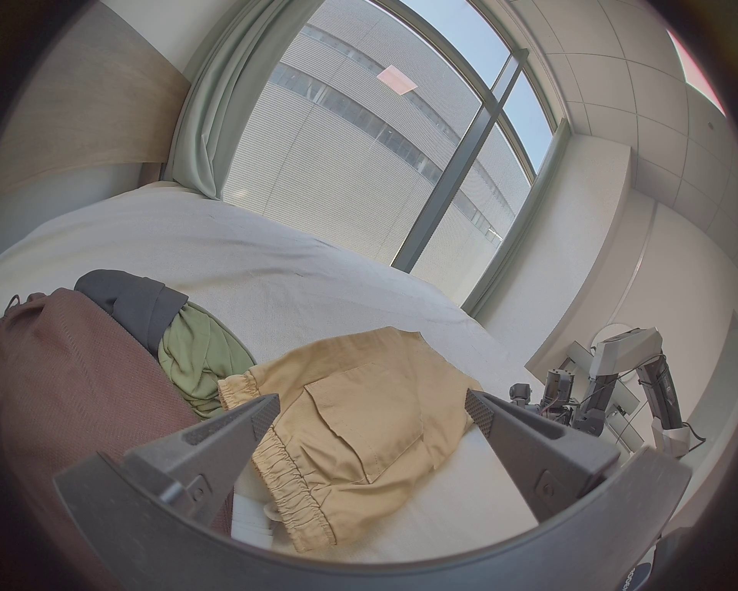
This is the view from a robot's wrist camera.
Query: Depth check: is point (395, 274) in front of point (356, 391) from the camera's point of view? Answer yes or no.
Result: no
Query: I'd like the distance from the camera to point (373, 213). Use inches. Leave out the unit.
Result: 49.5
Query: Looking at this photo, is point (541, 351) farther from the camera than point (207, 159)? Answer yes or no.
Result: yes
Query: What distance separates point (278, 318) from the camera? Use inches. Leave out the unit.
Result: 12.7
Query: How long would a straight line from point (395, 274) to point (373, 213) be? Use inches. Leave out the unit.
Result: 17.0
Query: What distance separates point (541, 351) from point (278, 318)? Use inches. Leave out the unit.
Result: 86.2
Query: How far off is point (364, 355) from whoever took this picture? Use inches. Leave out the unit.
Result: 11.3
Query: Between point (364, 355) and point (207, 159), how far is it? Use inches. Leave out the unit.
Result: 39.7
